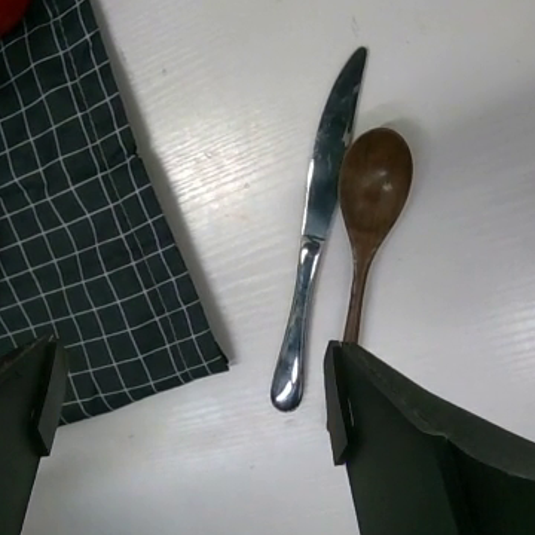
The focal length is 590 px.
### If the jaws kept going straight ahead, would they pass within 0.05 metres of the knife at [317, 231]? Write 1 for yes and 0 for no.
0

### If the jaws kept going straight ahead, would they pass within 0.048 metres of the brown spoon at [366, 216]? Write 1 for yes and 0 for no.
0

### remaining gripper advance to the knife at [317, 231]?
That'd be 12.4 centimetres.

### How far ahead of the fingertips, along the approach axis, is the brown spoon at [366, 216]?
11.6 centimetres.

